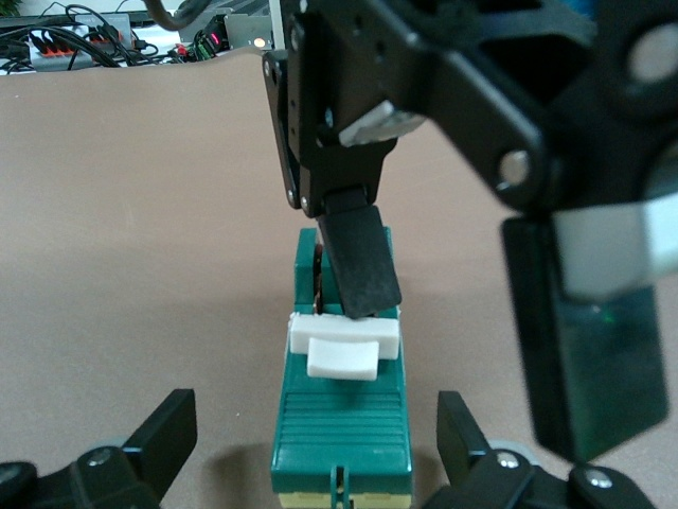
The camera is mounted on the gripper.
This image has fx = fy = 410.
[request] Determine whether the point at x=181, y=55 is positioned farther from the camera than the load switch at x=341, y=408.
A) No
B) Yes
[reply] B) Yes
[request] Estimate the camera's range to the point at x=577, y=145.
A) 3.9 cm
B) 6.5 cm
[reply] B) 6.5 cm
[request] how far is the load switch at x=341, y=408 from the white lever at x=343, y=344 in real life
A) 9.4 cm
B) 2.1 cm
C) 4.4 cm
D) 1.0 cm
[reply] B) 2.1 cm
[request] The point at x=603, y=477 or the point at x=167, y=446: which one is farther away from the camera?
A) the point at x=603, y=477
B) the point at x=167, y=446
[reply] B) the point at x=167, y=446
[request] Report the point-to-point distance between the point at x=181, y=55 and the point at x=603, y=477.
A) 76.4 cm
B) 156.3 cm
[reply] A) 76.4 cm
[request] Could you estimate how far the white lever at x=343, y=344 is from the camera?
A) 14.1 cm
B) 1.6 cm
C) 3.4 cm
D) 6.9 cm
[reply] A) 14.1 cm
